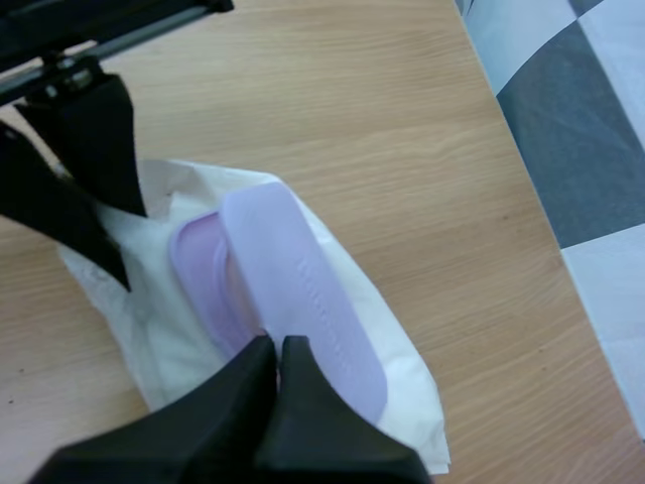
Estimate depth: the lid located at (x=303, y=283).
145 millimetres
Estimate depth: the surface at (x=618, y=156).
281 millimetres
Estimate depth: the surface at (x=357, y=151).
281 millimetres
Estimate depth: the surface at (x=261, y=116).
264 millimetres
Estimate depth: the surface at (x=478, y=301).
281 millimetres
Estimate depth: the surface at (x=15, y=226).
200 millimetres
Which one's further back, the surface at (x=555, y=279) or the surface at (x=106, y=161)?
the surface at (x=555, y=279)
